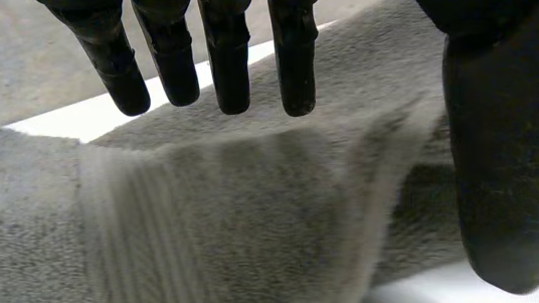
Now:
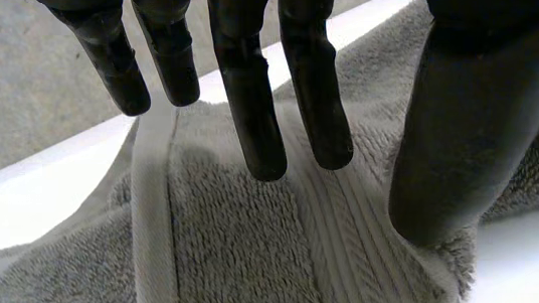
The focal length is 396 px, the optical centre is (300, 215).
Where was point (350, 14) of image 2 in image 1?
[260, 47]
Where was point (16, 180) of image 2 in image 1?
out of view
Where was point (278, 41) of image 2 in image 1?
hidden
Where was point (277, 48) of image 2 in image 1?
hidden
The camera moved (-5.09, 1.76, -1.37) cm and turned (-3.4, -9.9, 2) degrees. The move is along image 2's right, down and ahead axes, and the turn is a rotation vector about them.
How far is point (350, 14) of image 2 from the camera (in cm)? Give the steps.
Match in image 1: (260, 47)
Lens distortion: small
With the camera's turn undone = (260, 47) rotated by (3.4, 9.9, -2) degrees = (322, 20)
Parallax in x = 322 − 350 = -28 px
Pixels from centre = 322 − 300 = 22 px
Depth = (focal length × move right − pixels from centre × move ahead) / parallax = (396 × (-5.09) − 22 × (-1.37)) / (-28) = (-2015.64 − (-30.14)) / (-28) = -1985.5 / (-28) = 70.9 cm
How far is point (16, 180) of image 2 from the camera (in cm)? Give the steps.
Match in image 1: out of view, so can't triangulate
Depth ≈ 53.4 cm
